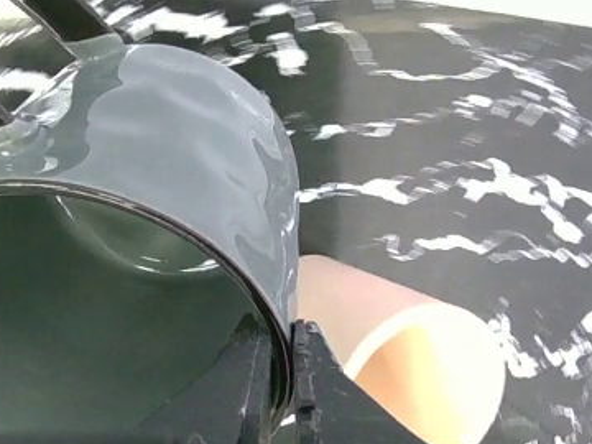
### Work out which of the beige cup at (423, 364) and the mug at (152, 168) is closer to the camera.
mug

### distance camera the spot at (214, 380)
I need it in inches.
4.0

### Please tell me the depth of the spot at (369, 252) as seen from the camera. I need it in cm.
40.6

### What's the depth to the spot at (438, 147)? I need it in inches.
16.1

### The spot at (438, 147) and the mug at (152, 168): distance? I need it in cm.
31.1

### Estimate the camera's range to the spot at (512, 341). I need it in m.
0.473

